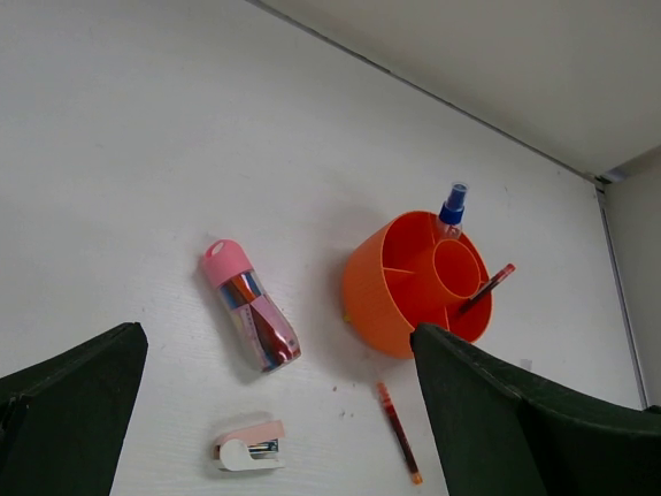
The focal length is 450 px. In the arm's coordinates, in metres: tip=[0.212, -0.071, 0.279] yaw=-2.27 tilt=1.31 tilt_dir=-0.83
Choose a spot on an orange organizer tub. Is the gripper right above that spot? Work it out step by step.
Orange organizer tub: at (406, 279)
Going straight down, the gripper lands at: (149, 415)
Gap right in the image ~ 0.220 m
Gap up in the image ~ 0.131 m
Image right, in the arm's axes = (cos(yaw), sin(yaw)) = (cos(-2.27), sin(-2.27)) = (-0.644, -0.765)
Image up, in the arm's axes = (-sin(yaw), cos(yaw)) = (0.765, -0.644)
Move = gap right * image right + gap up * image up = 0.220 * (-0.644, -0.765) + 0.131 * (0.765, -0.644) = (-0.041, -0.253) m
New position = tip + move = (0.212, -0.071) + (-0.041, -0.253) = (0.171, -0.324) m
Distance to move = sqrt((-0.041)**2 + (-0.253)**2) = 0.256 m
Lined up (within 0.02 m)? 0.256 >= 0.02, so no
